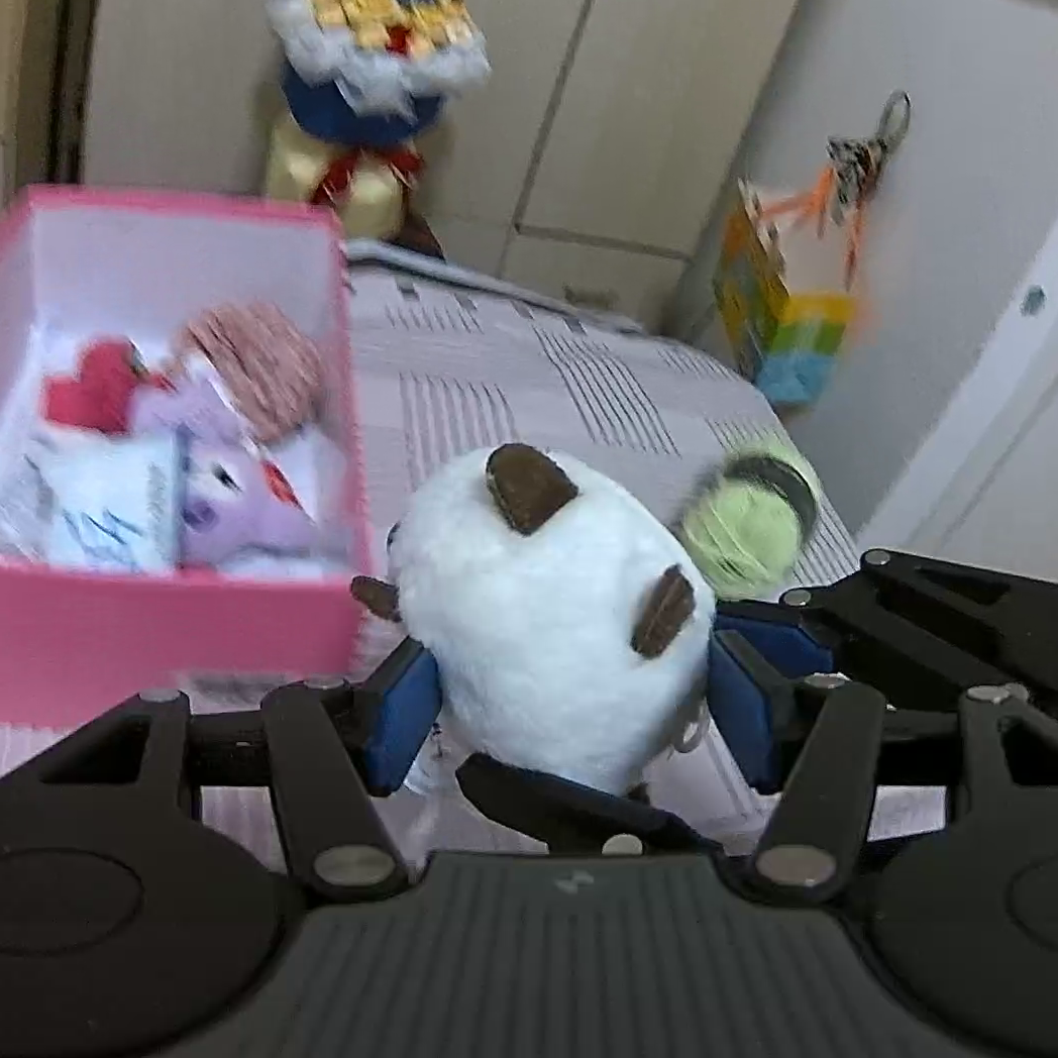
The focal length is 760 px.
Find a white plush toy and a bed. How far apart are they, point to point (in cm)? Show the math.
White plush toy: at (552, 617), depth ≈ 13.6 cm
Bed: at (562, 395), depth ≈ 55.8 cm
Gap across the image ≈ 8.2 cm
Depth gap = 55.8 - 13.6 = 42.2 cm
Straight-line distance = √(gap across the image² + depth gap²) = √(8.2² + 42.2²) = 43.0 cm
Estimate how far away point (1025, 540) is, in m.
0.984
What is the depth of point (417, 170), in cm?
88.6
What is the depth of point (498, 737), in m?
0.140
